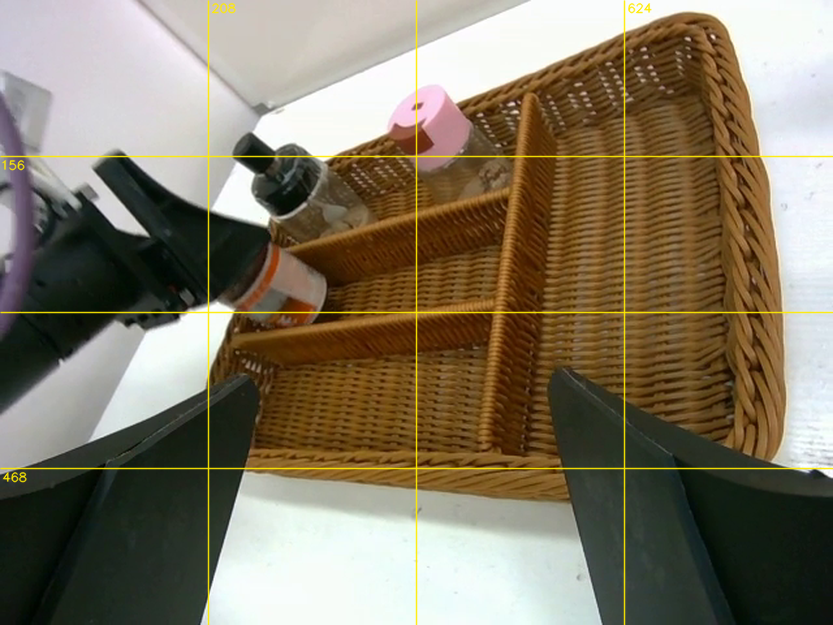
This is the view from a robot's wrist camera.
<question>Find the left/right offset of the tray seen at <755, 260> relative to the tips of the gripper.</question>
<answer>right by 0.152 metres</answer>
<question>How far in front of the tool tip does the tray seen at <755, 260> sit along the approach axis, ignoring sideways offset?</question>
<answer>about 0.078 metres</answer>
